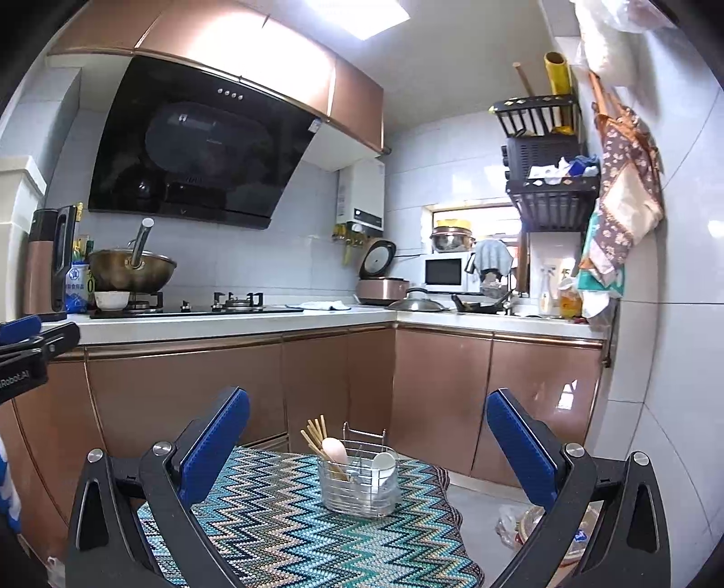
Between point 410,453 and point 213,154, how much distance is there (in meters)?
1.561

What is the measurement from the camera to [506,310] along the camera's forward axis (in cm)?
129.9

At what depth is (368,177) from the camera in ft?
5.600

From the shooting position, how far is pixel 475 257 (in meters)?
1.311

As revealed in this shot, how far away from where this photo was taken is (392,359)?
1.276m

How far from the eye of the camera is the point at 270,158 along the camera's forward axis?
1.003 metres

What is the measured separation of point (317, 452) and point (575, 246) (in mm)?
1547

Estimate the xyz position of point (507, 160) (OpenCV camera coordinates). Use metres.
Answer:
(0.611, -0.645, 0.989)

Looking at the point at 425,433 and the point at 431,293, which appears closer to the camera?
the point at 425,433

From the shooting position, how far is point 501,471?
0.938m

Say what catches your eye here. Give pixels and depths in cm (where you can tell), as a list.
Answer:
- wire caddy (360, 486)
- wok (132, 271): 55.2 cm
- pale spoon (335, 448): 45.0 cm
- white spoon (383, 464)
- zigzag cloth (290, 534): 35.1 cm

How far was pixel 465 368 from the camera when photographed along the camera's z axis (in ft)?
3.489

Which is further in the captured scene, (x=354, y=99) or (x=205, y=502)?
(x=354, y=99)

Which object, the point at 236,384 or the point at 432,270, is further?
the point at 432,270

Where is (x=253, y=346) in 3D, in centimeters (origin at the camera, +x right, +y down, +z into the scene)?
(-31.9, 10.7, 72.0)

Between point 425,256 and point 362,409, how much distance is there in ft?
3.548

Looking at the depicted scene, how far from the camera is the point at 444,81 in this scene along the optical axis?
1233mm

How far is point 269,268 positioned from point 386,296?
69.2 cm
